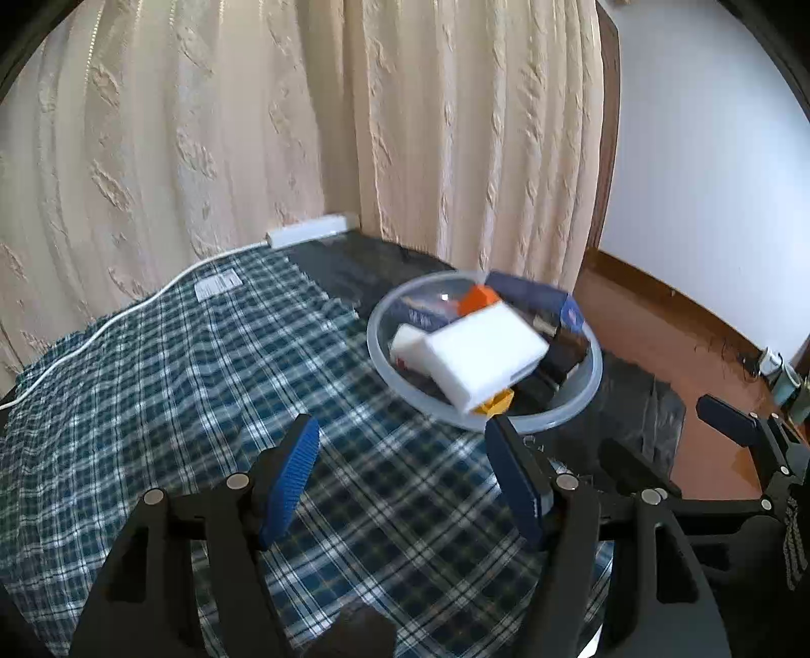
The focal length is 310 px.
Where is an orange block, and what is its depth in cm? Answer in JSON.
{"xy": [479, 297], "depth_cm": 26.7}
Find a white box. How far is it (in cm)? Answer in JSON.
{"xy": [481, 360], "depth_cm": 21.0}
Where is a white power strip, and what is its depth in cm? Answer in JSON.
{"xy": [314, 231], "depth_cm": 55.9}
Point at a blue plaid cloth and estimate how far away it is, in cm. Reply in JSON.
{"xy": [177, 380], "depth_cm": 26.9}
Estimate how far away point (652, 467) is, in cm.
8.8
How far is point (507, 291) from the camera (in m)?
0.296
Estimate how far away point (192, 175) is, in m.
0.368
